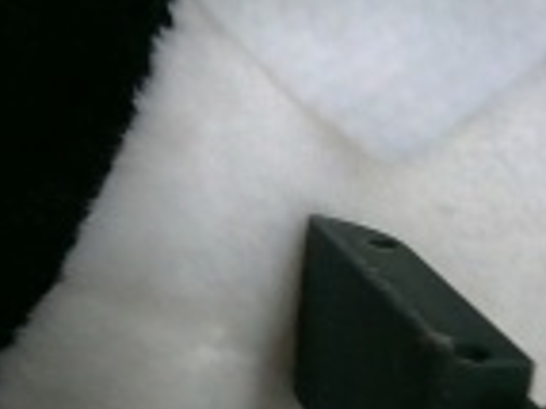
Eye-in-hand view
**What depth does the camera see the spot at (421, 177) at?**
0.135 m.

**The spot at (437, 181): less than 0.2 m from camera? Answer yes or no.**
Yes.

**Camera-to-spot at (238, 82) range?**
0.133 m.

